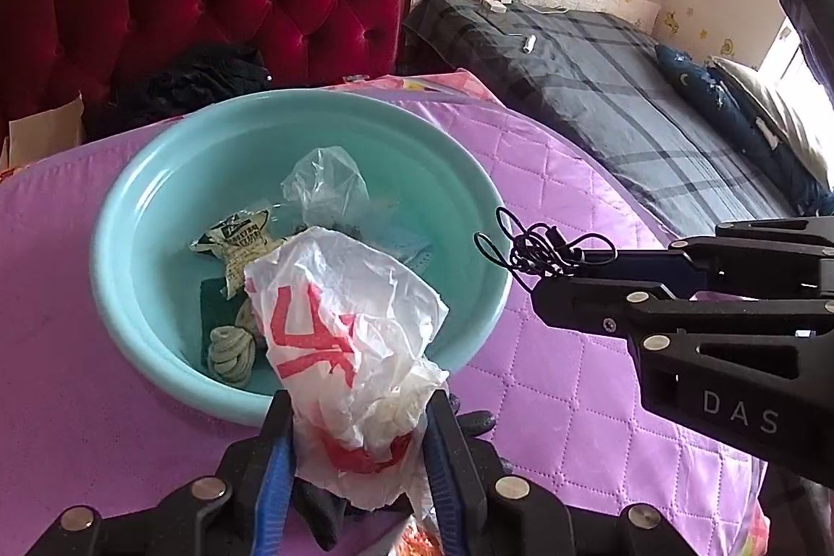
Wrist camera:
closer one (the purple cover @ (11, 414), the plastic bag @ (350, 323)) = The plastic bag
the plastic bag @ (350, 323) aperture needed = 4cm
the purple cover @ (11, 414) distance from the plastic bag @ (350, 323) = 32cm
